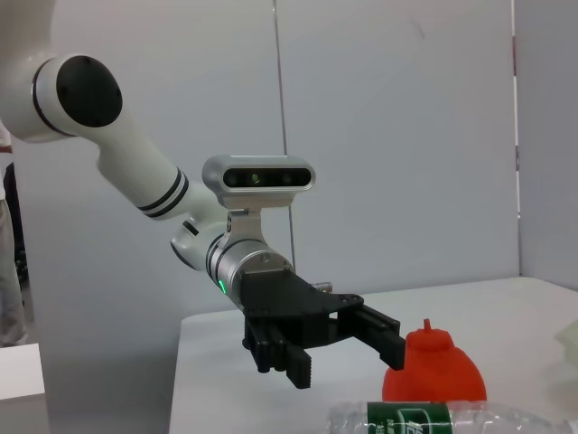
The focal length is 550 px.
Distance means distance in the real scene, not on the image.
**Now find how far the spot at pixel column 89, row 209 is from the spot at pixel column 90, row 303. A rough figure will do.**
roughly 15 cm

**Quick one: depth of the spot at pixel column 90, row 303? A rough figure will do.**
roughly 87 cm

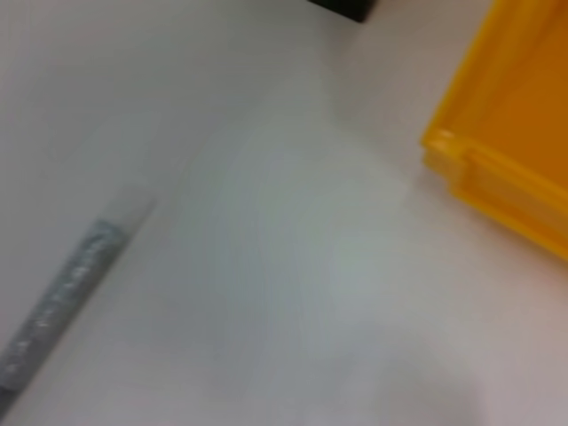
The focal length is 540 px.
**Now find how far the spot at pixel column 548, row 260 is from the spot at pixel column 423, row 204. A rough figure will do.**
roughly 5 cm

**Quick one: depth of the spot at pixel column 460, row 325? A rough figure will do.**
roughly 22 cm

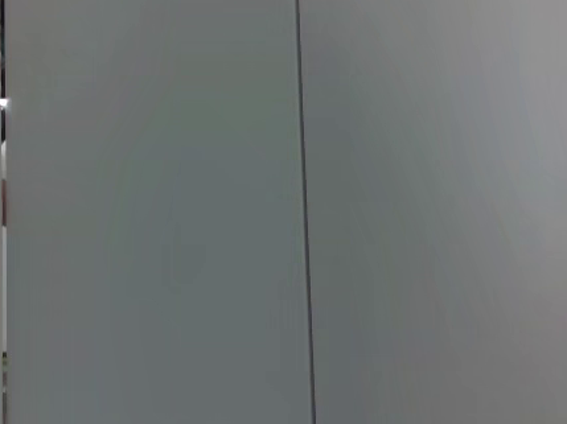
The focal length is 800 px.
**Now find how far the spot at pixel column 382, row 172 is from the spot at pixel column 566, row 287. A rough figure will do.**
roughly 13 cm

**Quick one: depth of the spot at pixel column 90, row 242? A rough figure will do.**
roughly 72 cm

